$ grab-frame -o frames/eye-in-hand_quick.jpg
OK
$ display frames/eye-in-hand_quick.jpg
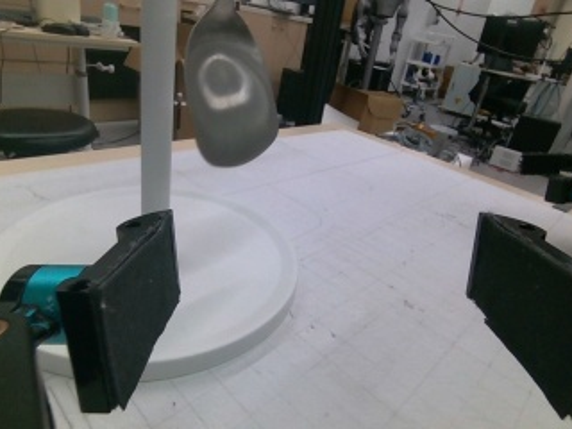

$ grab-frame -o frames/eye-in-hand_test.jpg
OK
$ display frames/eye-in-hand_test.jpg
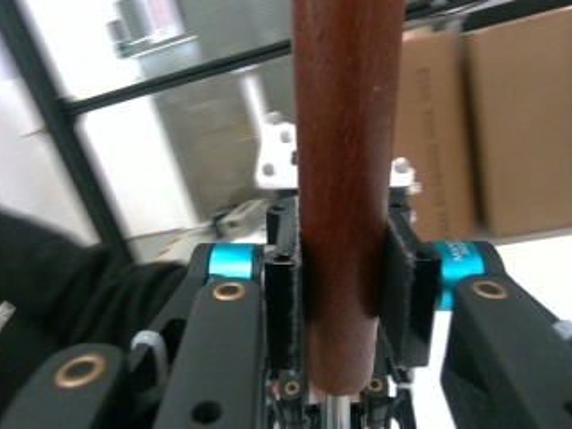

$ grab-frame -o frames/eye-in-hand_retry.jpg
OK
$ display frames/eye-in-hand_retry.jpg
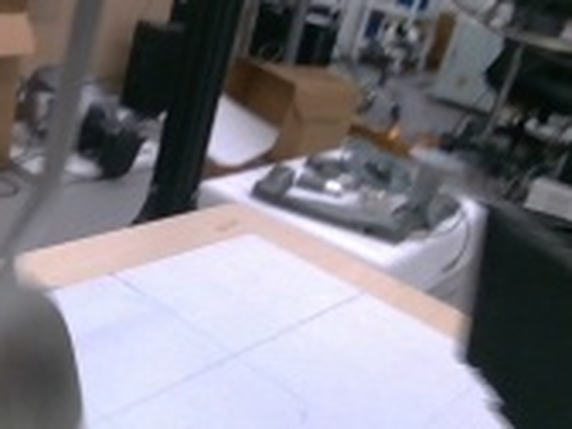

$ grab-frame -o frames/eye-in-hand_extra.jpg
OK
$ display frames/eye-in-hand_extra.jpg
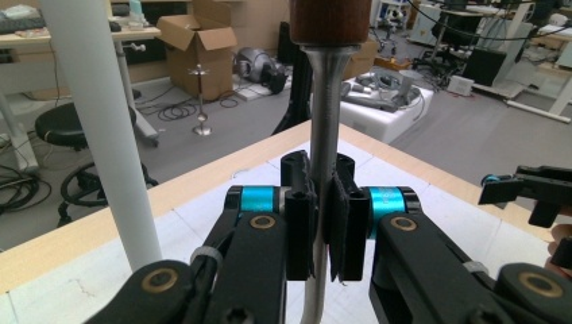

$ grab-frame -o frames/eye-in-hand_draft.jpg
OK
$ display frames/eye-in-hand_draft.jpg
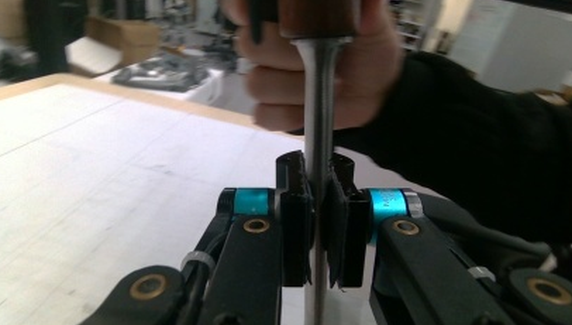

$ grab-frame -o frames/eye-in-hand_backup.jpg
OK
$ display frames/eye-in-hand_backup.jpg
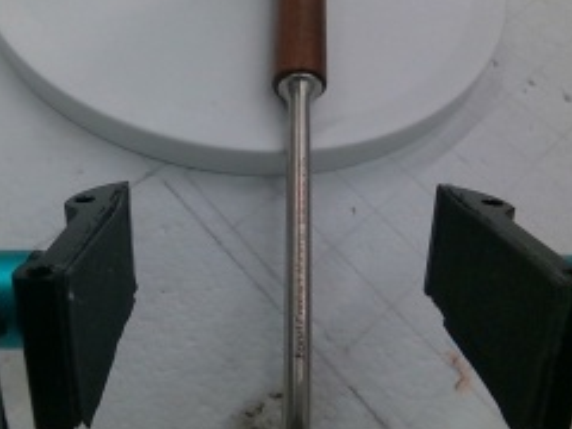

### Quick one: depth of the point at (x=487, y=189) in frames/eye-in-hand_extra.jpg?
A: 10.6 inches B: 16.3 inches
A: 10.6 inches

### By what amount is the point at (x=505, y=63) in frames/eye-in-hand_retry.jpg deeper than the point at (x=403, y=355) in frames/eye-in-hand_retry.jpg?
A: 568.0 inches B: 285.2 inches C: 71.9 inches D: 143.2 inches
D: 143.2 inches

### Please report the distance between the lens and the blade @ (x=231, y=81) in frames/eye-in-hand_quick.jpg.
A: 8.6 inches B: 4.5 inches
A: 8.6 inches

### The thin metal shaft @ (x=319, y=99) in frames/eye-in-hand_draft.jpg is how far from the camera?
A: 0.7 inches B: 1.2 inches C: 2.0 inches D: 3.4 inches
D: 3.4 inches

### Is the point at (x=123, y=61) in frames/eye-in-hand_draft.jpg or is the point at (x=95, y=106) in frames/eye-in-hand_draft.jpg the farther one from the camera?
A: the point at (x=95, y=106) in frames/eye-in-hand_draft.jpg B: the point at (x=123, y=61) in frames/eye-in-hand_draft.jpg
B: the point at (x=123, y=61) in frames/eye-in-hand_draft.jpg

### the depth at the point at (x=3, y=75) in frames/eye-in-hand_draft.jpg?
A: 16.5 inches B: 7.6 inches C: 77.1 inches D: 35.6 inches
C: 77.1 inches

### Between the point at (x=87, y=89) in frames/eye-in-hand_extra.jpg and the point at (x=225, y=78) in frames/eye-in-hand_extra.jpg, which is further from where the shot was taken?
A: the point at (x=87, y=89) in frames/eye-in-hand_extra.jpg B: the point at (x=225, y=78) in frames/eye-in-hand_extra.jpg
B: the point at (x=225, y=78) in frames/eye-in-hand_extra.jpg

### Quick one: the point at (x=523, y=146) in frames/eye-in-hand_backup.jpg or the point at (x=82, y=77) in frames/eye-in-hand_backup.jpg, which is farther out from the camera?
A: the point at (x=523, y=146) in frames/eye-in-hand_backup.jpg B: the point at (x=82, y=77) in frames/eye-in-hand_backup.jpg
A: the point at (x=523, y=146) in frames/eye-in-hand_backup.jpg

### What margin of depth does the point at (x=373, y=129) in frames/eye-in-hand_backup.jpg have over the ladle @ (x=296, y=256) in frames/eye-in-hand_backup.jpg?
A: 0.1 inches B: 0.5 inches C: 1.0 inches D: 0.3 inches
C: 1.0 inches

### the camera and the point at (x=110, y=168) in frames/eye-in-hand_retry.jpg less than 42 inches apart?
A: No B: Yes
A: No

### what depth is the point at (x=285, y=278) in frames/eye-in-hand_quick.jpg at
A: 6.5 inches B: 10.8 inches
B: 10.8 inches

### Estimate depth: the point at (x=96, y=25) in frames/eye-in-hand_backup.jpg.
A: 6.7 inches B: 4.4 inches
A: 6.7 inches

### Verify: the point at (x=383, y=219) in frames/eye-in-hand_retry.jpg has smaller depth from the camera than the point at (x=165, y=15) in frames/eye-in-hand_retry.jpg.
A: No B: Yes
B: Yes

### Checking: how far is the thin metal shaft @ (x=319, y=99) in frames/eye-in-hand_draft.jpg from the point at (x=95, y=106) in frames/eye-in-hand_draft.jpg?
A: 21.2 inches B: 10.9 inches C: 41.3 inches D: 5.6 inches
A: 21.2 inches

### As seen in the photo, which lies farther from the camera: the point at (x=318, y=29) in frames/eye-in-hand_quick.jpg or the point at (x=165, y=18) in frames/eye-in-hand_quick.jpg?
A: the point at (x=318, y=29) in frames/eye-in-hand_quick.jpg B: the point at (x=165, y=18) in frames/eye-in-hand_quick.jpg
A: the point at (x=318, y=29) in frames/eye-in-hand_quick.jpg

